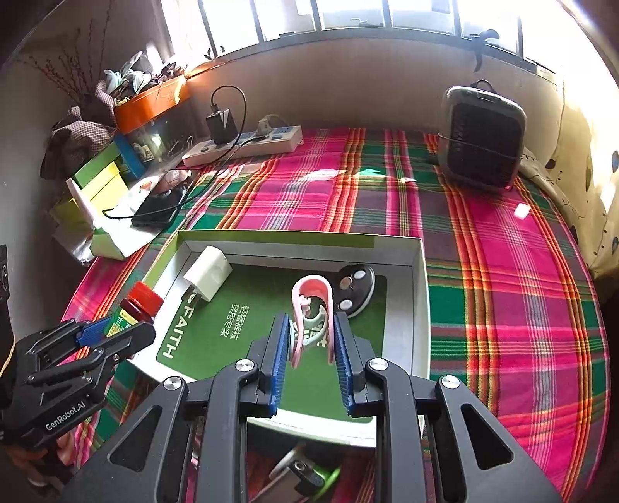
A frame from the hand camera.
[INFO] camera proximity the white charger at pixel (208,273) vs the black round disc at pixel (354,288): the black round disc
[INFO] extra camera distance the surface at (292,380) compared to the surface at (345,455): 0.039 metres
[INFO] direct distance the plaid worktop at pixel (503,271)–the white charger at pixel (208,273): 0.276 metres
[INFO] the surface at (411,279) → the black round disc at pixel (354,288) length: 0.056 metres
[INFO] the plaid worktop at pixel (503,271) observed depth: 0.173 metres
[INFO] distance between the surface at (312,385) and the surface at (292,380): 0.015 metres
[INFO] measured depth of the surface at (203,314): 0.199 metres
